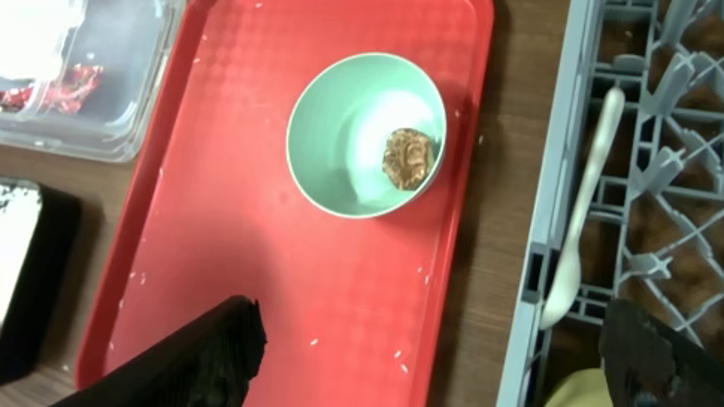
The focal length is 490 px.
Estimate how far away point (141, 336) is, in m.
0.401
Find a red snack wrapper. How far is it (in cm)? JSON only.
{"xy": [69, 91], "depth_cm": 39.4}
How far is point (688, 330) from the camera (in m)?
0.282
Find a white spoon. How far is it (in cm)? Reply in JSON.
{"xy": [563, 292], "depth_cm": 27.4}
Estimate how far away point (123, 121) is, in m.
0.464
